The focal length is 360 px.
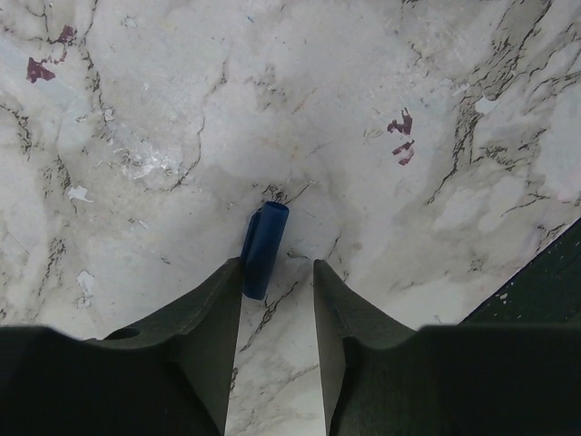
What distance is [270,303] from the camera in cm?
16.6

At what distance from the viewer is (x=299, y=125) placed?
5.44 inches

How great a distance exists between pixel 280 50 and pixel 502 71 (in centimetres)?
8.6

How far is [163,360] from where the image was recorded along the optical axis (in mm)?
61

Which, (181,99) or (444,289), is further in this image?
(444,289)

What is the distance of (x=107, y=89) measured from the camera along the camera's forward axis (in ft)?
0.425

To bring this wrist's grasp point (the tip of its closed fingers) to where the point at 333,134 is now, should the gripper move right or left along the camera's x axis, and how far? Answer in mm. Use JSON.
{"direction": "right", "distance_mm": 23}

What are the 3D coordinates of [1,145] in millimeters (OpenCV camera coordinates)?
(-112, -29, 134)

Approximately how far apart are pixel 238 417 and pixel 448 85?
0.190 meters

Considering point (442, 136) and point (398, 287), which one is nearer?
point (442, 136)

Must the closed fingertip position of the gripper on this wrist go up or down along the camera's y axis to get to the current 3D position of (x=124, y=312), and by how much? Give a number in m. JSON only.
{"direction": "down", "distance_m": 0.023}

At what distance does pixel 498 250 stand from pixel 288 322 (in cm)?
10.4

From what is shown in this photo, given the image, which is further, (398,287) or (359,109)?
(398,287)

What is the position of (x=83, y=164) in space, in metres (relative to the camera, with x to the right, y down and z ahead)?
(-0.083, -0.023, 0.139)

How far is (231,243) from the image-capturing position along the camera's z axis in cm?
15.5

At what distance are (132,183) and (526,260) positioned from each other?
0.179 metres

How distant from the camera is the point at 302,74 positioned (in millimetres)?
132

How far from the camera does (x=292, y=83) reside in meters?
0.133

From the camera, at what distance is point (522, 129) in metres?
0.144

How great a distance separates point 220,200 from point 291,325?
0.070 metres

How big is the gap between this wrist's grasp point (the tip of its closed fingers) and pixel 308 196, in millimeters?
32

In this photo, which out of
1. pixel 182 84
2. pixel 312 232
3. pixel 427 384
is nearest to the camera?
pixel 427 384

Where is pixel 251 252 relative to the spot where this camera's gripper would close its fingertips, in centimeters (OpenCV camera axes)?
(-1.1, -0.6, 0.2)

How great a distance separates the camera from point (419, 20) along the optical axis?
0.127 metres

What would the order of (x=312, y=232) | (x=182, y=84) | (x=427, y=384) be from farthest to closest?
(x=312, y=232), (x=182, y=84), (x=427, y=384)

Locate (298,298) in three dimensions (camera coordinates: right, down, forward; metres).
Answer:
(0.002, 0.035, 0.166)

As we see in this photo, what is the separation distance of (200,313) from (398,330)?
4.7 cm
